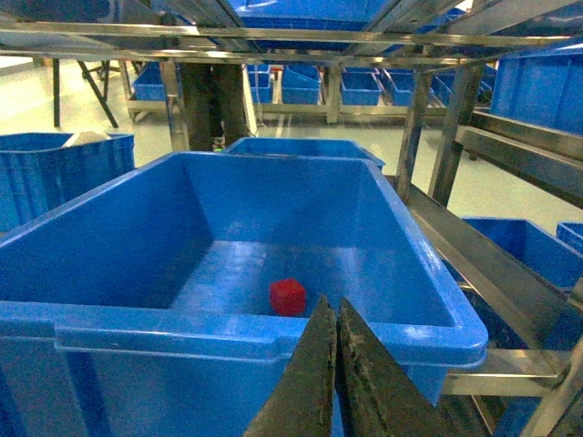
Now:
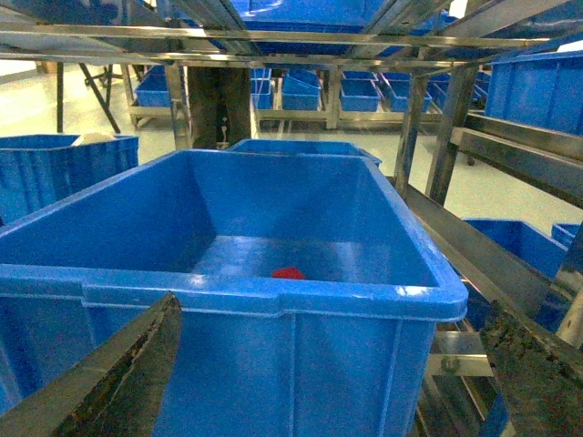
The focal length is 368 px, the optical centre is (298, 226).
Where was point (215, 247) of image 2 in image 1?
[212, 253]
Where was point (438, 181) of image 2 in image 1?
[442, 180]
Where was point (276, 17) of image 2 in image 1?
[274, 13]
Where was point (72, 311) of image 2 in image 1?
[46, 351]
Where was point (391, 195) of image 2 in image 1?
[395, 204]
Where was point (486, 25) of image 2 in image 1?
[495, 20]
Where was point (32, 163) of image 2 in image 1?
[21, 166]
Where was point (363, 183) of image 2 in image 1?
[365, 188]
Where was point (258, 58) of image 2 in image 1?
[256, 55]
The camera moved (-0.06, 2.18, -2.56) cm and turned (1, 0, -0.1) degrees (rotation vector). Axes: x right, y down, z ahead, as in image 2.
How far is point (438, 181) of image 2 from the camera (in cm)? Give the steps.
Match in image 1: (442, 180)
Lens distortion: small
Corrected for the turn = (442, 180) rotated by (-1, 0, 0.1) degrees = (442, 187)
Disparity in y = 187 - 181 = 6 px, too small to triangulate
Depth by eye ≈ 105.0 cm
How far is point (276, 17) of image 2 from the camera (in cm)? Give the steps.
Match in image 1: (274, 13)
Lens distortion: small
Corrected for the turn = (274, 13) rotated by (-1, 0, 0.1) degrees = (275, 21)
Disparity in y = 21 - 17 = 4 px, too small to triangulate
Depth by eye ≈ 62.4 cm
